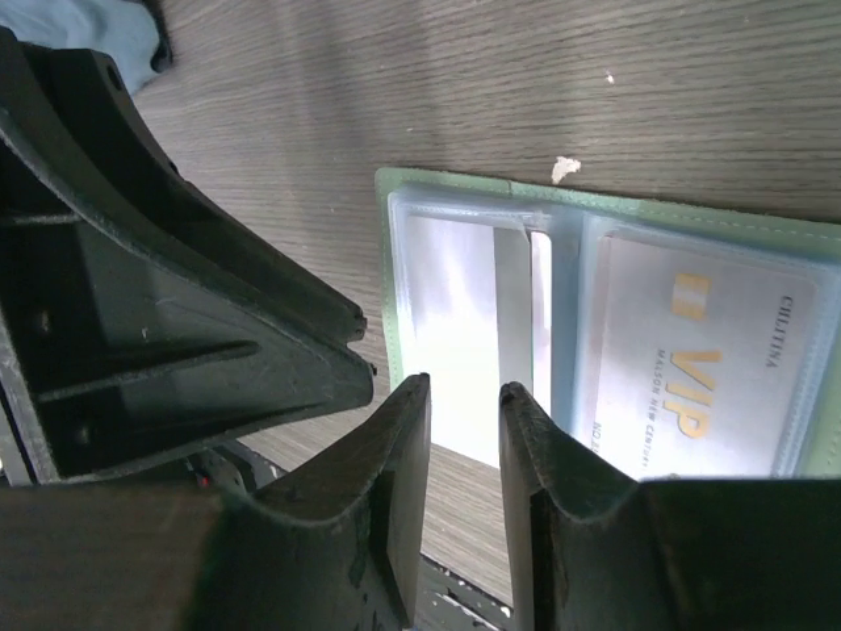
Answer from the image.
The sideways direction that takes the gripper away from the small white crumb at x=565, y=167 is left.
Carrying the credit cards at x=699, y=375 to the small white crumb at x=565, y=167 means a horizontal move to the left in the frame.
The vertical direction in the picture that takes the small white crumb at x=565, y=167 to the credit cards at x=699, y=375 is down.
